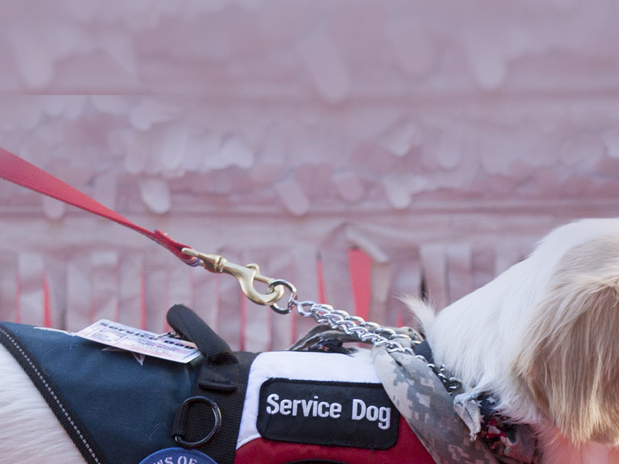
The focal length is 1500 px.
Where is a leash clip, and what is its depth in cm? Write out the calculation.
Pixel: (248, 279)
Endpoints: (182, 246), (291, 302)
Size in pixels = √((291 − 182)² + (302 − 246)²) = 123 px
True size ≈ 8.8 cm
Distance from the camera = focal length × true size / size in pixels = 1500 × 8.8 / 123 = 107.3 cm
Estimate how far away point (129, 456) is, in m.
0.98
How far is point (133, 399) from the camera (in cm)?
100.3
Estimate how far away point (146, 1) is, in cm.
41.2
